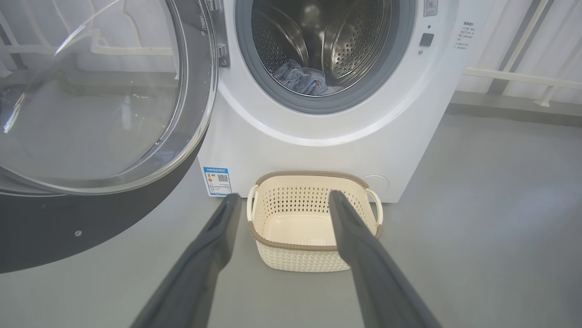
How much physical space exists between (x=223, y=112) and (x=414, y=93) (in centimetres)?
40.1

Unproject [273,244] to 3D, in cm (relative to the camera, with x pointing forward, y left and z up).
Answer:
(40.2, 3.2, -15.2)

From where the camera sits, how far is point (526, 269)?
51.5cm

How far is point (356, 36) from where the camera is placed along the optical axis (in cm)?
65.8

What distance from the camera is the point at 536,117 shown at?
1.204m

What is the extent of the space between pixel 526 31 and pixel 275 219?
5.282ft

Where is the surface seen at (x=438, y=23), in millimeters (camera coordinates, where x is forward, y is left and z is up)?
(387, -264, 245)

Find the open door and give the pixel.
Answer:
(95, 113)

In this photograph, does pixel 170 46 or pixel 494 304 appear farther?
pixel 494 304

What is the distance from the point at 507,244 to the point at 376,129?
1.604 feet

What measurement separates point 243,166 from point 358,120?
0.298 m

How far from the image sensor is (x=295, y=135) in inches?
20.70

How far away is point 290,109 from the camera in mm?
490

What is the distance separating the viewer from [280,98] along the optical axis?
47.1 cm

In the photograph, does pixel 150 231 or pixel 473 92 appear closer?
pixel 150 231

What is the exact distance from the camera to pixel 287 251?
1.335ft

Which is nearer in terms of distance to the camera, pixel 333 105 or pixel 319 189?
pixel 333 105

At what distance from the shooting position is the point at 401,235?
1.923 feet
